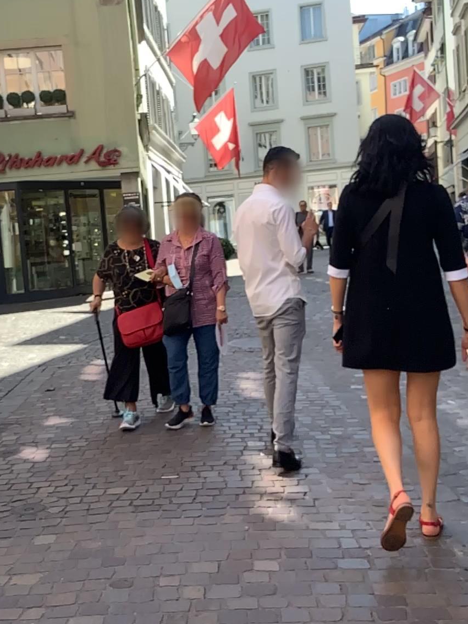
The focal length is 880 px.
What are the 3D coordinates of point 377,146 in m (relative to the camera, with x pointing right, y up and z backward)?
(0.56, 0.65, -3.49)

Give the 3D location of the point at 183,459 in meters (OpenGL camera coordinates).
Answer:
(-0.28, -0.84, -4.98)

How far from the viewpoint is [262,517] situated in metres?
3.96

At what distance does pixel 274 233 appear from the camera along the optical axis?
487 cm

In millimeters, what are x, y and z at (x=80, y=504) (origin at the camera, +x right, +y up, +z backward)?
(-747, -942, -4255)

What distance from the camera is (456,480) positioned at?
4.42 metres

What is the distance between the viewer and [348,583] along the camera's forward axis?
10.6 feet

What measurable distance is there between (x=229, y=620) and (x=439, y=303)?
1473mm

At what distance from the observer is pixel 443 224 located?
11.7 ft

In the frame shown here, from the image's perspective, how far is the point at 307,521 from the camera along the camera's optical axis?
3.89 m

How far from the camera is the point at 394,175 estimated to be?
3.47m

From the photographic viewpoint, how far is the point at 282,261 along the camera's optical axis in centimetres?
487

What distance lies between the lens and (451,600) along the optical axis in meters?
3.08
